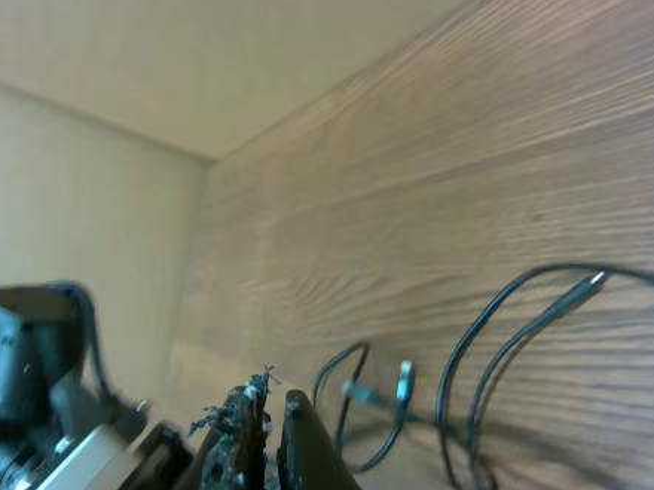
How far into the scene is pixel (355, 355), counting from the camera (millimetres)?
around 472 mm

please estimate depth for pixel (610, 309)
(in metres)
around 0.291 m

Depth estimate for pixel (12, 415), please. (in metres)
around 0.239 m

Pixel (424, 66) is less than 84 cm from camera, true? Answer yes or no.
yes

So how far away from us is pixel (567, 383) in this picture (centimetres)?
around 30.1 cm

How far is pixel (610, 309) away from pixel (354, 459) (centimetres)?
around 25.4 cm

